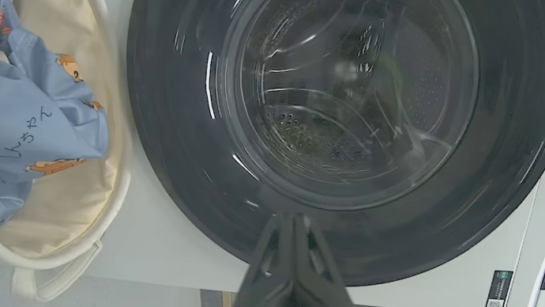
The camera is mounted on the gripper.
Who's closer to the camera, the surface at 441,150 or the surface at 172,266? The surface at 441,150 is nearer the lens.
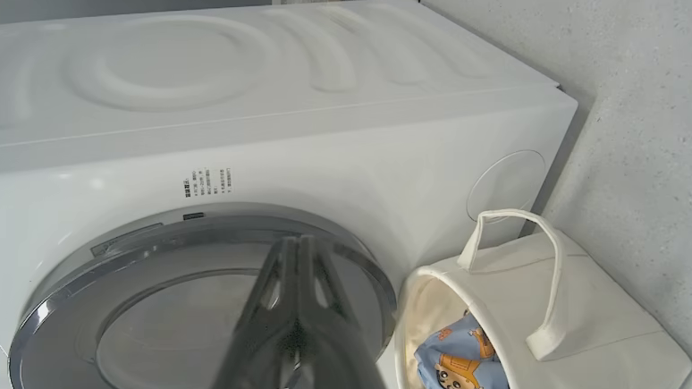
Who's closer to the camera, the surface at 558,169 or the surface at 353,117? The surface at 353,117 is nearer the lens.
